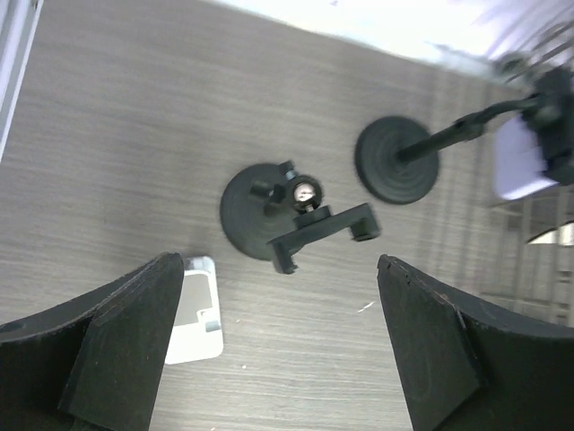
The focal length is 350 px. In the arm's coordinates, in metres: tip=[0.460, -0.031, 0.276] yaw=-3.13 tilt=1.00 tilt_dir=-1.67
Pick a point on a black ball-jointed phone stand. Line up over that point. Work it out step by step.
Black ball-jointed phone stand: pixel (267, 233)
Where the gripper would land: (241, 258)
Gap right in the image ≈ 0.027 m
Gap up in the image ≈ 0.029 m
Image right, in the arm's axes = (cos(yaw), sin(yaw)) = (cos(-3.13), sin(-3.13)) = (-1.000, -0.012)
Image up, in the arm's axes = (-sin(yaw), cos(yaw)) = (0.012, -1.000)
Move = gap right × image right + gap up × image up = 0.027 × (-1.000, -0.012) + 0.029 × (0.012, -1.000) = (-0.027, -0.029) m
Goal = tip + move = (0.460, -0.031) + (-0.027, -0.029) = (0.433, -0.060) m
Distance to move = √((-0.027)² + (-0.029)²) = 0.040 m
Lined up before moving (within 0.02 m)? 0.040 ≥ 0.02, so no
